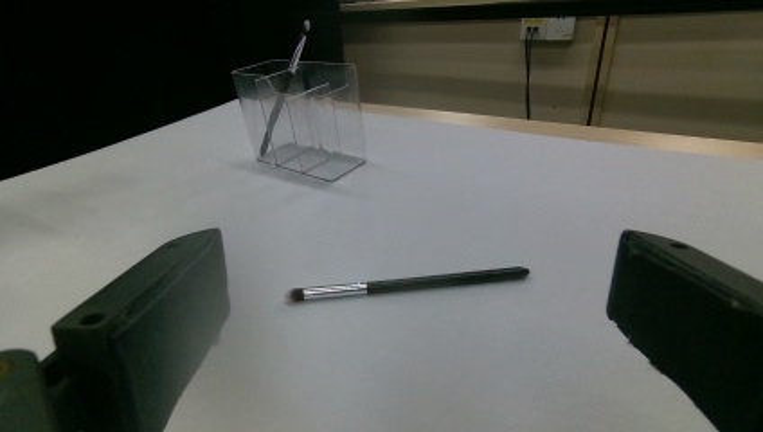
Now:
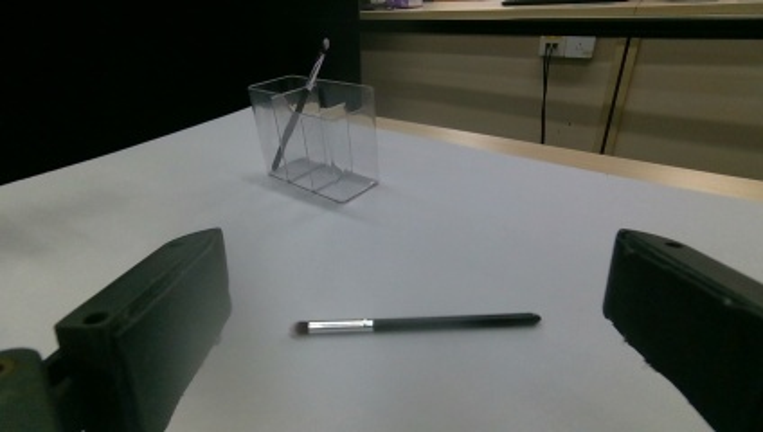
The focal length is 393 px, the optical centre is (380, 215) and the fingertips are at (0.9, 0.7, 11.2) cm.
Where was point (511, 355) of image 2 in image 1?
[502, 306]
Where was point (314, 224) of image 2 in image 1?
[304, 202]
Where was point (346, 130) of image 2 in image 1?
[331, 110]
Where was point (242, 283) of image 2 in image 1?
[235, 260]
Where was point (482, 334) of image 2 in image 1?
[474, 290]
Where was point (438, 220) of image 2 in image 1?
[426, 191]
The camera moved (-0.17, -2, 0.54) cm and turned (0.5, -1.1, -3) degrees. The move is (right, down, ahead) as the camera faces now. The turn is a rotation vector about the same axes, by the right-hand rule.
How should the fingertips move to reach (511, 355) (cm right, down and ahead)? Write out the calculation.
In image 1: (502, 306)
Lens distortion: small
Without the rotation = (502, 306) rotated by (-0.5, 1.1, 3) degrees = (506, 317)
Disparity in y = 317 − 355 = -38 px
Pixels from centre = 317 − 215 = 102 px
Depth = (focal length × move down − pixels from centre × move ahead) / disparity = (393 × (-2) − 102 × 0.54) / (-38) = (-786 − 55.08) / (-38) = -841.08 / (-38) = 22.1 cm
Right of the camera = (x − centre x) × depth / focal length = (511 − 380) × 22.1 / 393 = 7.4 cm
Down from the camera = (y − centre y) × depth / focal length = (355 − 215) × 22.1 / 393 = 7.9 cm
From the fingertips = (right, down, depth) − fingertips = (7.4, 7.9, 22.1) − (0.9, 0.7, 11.2) = (6.5, 7.2, 10.9) cm
Between the fingers? no
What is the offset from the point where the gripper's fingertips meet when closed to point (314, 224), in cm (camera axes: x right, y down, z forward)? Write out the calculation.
In image 1: (304, 202)
Lens distortion: small
Without the rotation = (304, 202) rotated by (-0.5, 1.1, 3) degrees = (313, 202)
Disparity in y = 202 − 224 = -22 px
Pixels from centre = 202 − 215 = -13 px
Depth = (focal length × move down − pixels from centre × move ahead) / disparity = (393 × (-2) − (-13) × 0.54) / (-22) = (-786 − (-7.02)) / (-22) = -778.98 / (-22) = 35.4 cm
Right of the camera = (x − centre x) × depth / focal length = (314 − 380) × 35.4 / 393 = -5.9 cm
Down from the camera = (y − centre y) × depth / focal length = (224 − 215) × 35.4 / 393 = 0.8 cm
From the fingertips = (right, down, depth) − fingertips = (-5.9, 0.8, 35.4) − (0.9, 0.7, 11.2) = (-6.8, 0.1, 24.2) cm
Between the fingers? no
